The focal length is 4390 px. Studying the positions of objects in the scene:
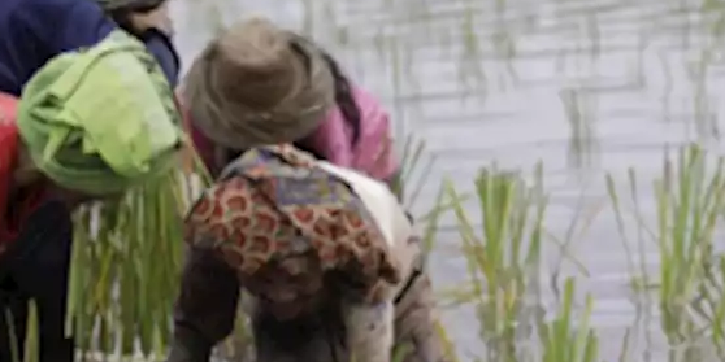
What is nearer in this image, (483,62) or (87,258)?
(87,258)

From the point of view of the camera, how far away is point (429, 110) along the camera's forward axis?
538 inches

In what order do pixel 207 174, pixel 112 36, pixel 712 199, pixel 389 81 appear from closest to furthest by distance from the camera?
1. pixel 112 36
2. pixel 207 174
3. pixel 712 199
4. pixel 389 81

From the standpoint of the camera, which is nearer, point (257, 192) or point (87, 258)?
point (257, 192)

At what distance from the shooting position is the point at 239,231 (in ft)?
22.6

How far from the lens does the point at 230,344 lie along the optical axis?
9.23 metres

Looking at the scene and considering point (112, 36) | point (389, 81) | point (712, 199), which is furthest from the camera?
point (389, 81)

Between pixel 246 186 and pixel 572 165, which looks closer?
pixel 246 186

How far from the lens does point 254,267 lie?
692cm

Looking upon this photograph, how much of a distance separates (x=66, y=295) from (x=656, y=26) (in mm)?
8192

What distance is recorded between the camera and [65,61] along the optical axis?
6694mm

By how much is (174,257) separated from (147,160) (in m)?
2.60

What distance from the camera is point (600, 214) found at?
10.9 metres

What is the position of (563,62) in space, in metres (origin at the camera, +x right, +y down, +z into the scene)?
(0.69, -0.40, 15.00)

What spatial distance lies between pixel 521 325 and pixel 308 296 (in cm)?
210

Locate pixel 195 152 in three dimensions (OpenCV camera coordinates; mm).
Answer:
(-325, -56, 8535)

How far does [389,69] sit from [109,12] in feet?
22.4

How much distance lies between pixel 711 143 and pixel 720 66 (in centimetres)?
219

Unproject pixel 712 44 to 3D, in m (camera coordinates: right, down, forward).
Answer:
(1.19, -0.46, 14.94)

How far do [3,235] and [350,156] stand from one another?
1.16 m

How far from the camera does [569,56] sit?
1524 centimetres

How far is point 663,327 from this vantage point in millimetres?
8853

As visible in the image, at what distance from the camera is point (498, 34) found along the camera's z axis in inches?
628
